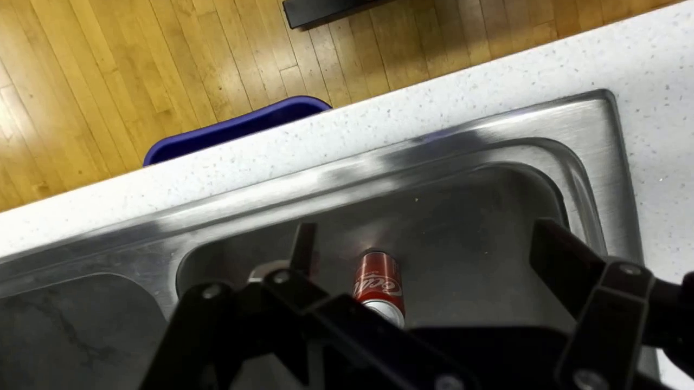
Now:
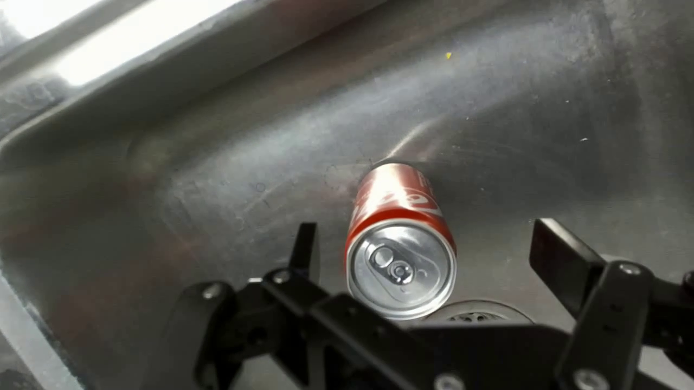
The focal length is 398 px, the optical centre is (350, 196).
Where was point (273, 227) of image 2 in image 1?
hidden
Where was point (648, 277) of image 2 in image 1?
on the gripper
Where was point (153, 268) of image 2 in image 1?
hidden
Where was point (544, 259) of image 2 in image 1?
on the gripper
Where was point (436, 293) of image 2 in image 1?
hidden
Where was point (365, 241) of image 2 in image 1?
hidden
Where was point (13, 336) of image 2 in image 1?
hidden
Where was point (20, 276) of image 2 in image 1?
hidden
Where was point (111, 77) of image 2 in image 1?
[245, 229]
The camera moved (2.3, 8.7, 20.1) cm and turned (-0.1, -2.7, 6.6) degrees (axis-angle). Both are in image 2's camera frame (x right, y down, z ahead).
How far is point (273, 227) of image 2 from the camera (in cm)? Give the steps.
Match in image 1: hidden, so can't triangulate
Estimated depth ≈ 30.0 cm
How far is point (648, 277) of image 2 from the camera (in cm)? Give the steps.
Match in image 1: it moves with the camera, so can't triangulate
Estimated depth ≈ 11.6 cm
